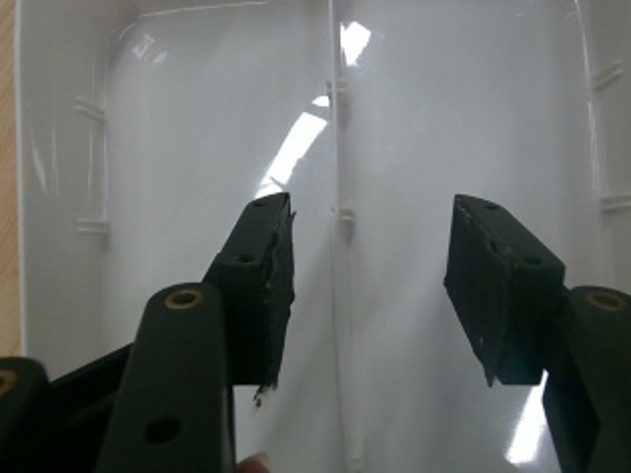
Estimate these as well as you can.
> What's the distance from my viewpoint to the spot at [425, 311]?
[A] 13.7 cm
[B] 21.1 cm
[A]
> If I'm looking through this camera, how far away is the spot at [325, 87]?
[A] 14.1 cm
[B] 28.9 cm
[A]
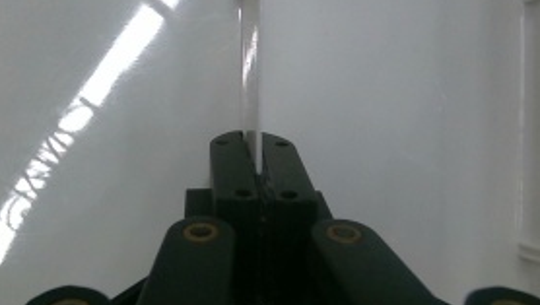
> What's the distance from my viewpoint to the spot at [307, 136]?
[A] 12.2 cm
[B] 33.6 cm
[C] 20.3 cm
[A]
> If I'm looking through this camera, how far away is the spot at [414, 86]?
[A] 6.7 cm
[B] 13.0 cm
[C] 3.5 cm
[B]
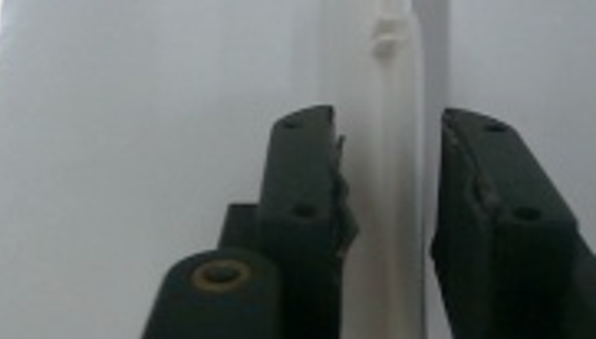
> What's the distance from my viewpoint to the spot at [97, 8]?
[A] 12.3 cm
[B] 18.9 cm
[B]
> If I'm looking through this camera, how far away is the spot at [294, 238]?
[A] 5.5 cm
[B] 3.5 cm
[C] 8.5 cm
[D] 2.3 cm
[C]
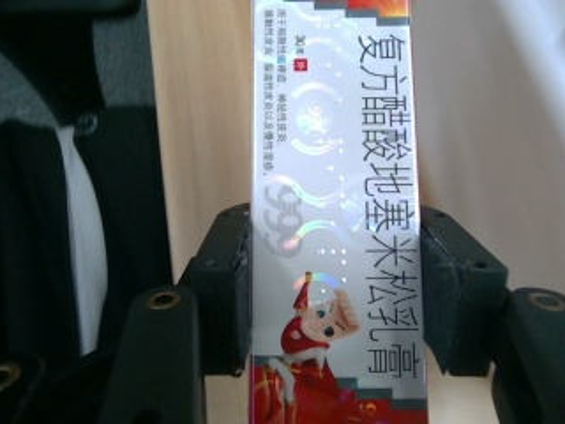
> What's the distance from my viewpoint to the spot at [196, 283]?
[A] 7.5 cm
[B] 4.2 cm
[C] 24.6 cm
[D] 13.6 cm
[A]
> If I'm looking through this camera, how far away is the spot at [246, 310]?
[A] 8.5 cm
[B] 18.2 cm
[A]
